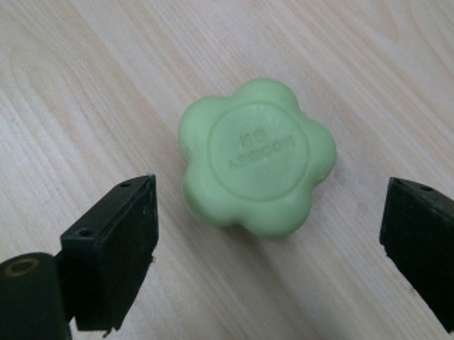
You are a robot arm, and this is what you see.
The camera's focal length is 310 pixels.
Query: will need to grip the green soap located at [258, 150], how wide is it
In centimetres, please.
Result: 5.9cm
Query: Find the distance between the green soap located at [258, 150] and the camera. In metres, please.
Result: 0.116m
